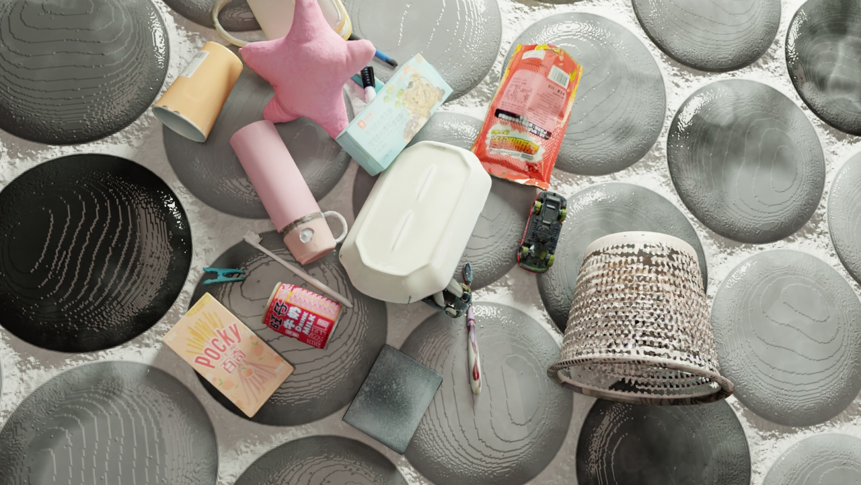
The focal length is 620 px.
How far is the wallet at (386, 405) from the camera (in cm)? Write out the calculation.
Edge pixels: (415, 359), (371, 437)
True size across the line of sight ≈ 12.3 cm
Size in pixels = sqrt((415 - 371)^2 + (437 - 359)^2) = 90 px
Distance from the camera = focal length * true size / size in pixels = 620 * 12.3 / 90 = 84.7 cm
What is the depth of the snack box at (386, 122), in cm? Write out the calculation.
Edge pixels: (436, 69), (354, 160)
True size across the line of sight ≈ 17.2 cm
Size in pixels = sqrt((436 - 354)^2 + (160 - 69)^2) = 122 px
Distance from the camera = focal length * true size / size in pixels = 620 * 17.2 / 122 = 87.4 cm
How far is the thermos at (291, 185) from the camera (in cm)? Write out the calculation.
Edge pixels: (239, 129), (330, 251)
True size across the line of sight ≈ 20.9 cm
Size in pixels = sqrt((330 - 239)^2 + (251 - 129)^2) = 152 px
Distance from the camera = focal length * true size / size in pixels = 620 * 20.9 / 152 = 85.2 cm
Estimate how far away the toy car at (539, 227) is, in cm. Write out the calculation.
Edge pixels: (553, 192), (530, 271)
True size across the line of sight ≈ 12.1 cm
Size in pixels = sqrt((553 - 530)^2 + (271 - 192)^2) = 82 px
Distance from the camera = focal length * true size / size in pixels = 620 * 12.1 / 82 = 91.5 cm
